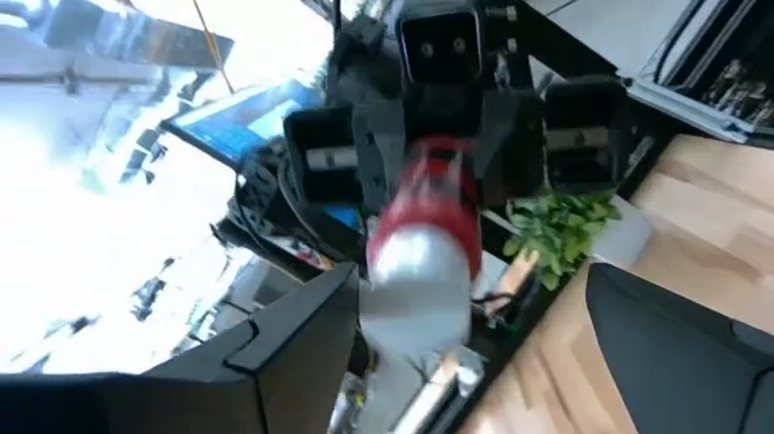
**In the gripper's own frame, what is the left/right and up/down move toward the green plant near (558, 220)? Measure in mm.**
111mm to the right and 107mm down

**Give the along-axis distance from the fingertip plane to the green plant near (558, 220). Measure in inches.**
12.0in

